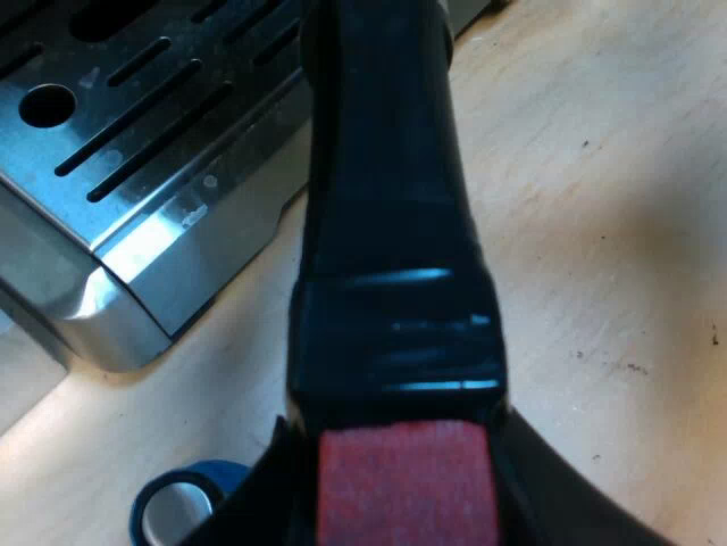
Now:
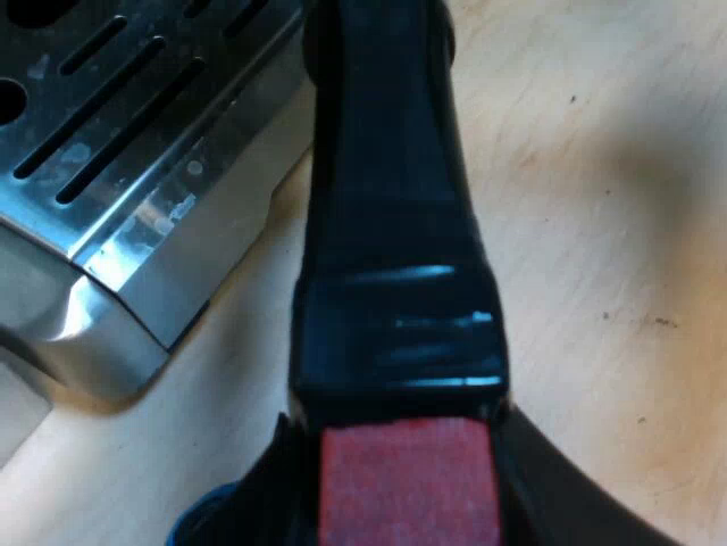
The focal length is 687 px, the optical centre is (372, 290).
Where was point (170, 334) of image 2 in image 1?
[174, 324]
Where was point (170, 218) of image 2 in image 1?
[183, 224]
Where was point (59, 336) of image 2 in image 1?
[74, 316]
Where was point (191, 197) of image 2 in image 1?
[204, 207]
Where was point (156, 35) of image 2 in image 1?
[194, 58]
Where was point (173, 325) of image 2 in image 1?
[177, 317]
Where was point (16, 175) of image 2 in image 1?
[56, 173]
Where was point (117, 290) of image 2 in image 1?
[128, 282]
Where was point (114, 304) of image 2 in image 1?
[124, 293]
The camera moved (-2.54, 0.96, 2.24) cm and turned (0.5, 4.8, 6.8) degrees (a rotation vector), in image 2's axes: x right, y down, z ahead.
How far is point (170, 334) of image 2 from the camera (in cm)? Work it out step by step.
In image 1: (174, 324)
Lens distortion: small
With the camera's turn undone = (174, 324) rotated by (-0.5, -4.8, -6.8) degrees = (116, 358)
Shift in x = 116 − 170 = -54 px
Pixels from centre = 116 − 372 = -256 px
Depth = (focal length × move right − pixels from centre × move ahead) / shift = (687 × (-2.54) − (-256) × 2.24) / (-54) = (-1744.98 − (-573.44)) / (-54) = -1171.54 / (-54) = 21.7 cm
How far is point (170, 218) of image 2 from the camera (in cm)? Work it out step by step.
In image 1: (183, 224)
Lens distortion: small
With the camera's turn undone = (183, 224) rotated by (-0.5, -4.8, -6.8) degrees = (113, 255)
Shift in x = 113 − 170 = -57 px
Pixels from centre = 113 − 372 = -259 px
Depth = (focal length × move right − pixels from centre × move ahead) / shift = (687 × (-2.54) − (-259) × 2.24) / (-57) = (-1744.98 − (-580.16)) / (-57) = -1164.82 / (-57) = 20.4 cm
